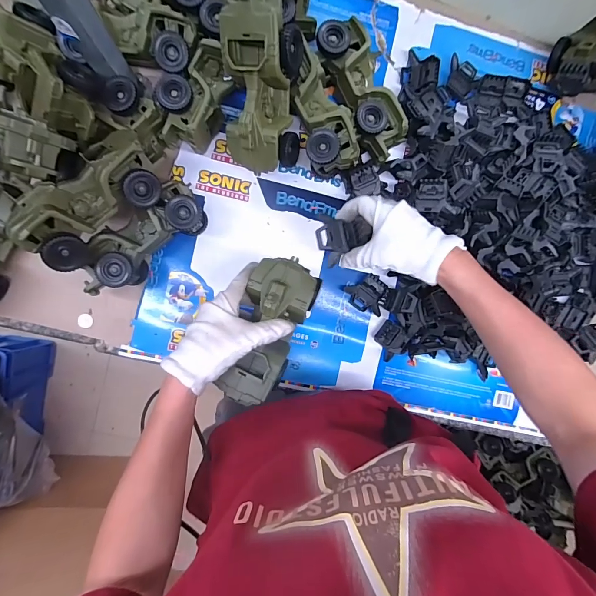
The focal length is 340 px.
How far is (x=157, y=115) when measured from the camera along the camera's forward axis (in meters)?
0.45

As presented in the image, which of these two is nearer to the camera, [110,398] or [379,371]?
[379,371]

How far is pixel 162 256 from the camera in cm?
51.3

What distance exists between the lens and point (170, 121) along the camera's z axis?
453 millimetres

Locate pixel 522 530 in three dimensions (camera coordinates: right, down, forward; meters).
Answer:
(0.135, 0.140, 0.201)

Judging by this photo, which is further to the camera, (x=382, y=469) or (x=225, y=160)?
(x=225, y=160)

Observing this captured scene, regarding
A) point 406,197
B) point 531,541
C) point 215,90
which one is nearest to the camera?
point 531,541

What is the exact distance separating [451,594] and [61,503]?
46.97 inches

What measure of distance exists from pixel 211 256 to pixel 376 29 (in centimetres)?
43.7

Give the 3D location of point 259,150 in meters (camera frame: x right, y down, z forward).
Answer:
(-0.050, -0.193, 0.447)

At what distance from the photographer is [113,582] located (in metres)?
0.29

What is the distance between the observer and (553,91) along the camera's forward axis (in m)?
0.54

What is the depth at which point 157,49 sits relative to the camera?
1.419 ft

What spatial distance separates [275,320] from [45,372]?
112.8 centimetres

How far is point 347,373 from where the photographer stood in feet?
1.78

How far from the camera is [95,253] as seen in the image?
0.44 m

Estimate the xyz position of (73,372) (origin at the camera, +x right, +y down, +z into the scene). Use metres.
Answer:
(-0.754, 0.251, 1.156)

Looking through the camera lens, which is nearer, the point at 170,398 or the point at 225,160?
the point at 170,398

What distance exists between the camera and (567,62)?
19.48 inches

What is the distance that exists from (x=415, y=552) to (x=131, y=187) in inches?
17.10

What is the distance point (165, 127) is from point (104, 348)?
1.065 ft

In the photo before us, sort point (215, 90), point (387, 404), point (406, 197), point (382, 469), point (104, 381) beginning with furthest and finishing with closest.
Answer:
point (104, 381), point (406, 197), point (215, 90), point (387, 404), point (382, 469)

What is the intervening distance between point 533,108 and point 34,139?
2.269ft
